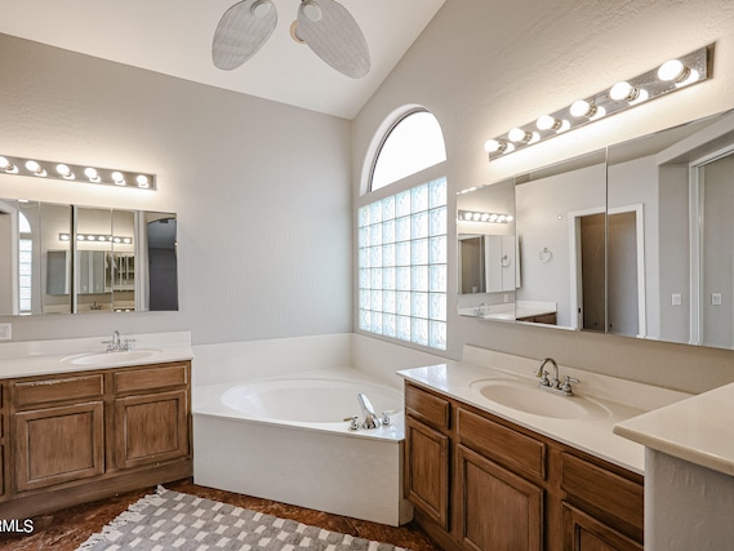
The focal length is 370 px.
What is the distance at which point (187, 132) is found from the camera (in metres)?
3.01

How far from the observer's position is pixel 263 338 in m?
3.33

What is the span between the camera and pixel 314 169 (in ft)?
11.7

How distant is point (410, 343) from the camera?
296 centimetres

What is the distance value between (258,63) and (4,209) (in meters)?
2.07

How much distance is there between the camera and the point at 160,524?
2086 mm

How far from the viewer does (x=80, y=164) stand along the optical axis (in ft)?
8.66

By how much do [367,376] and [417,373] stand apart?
135 cm

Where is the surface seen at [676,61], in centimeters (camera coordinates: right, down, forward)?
(114, -79, 142)

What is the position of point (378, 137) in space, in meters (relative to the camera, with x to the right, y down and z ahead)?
(0.10, -1.28, 3.43)

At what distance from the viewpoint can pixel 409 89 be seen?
9.69 feet

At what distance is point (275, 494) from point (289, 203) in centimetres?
236

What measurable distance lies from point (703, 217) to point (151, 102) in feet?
11.4

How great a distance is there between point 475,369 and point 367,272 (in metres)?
1.65

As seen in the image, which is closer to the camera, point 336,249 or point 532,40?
point 532,40

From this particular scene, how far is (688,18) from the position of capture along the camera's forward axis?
1439mm

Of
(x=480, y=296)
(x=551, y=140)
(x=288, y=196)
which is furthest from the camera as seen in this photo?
(x=288, y=196)

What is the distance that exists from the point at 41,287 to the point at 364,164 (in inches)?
108

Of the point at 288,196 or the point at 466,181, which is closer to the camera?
the point at 466,181

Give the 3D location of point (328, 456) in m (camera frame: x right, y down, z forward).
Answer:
(-0.24, 1.10, 2.24)

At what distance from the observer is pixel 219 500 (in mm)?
2348

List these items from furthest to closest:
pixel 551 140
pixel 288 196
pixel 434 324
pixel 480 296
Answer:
pixel 288 196, pixel 434 324, pixel 480 296, pixel 551 140

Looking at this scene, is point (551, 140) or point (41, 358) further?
point (41, 358)
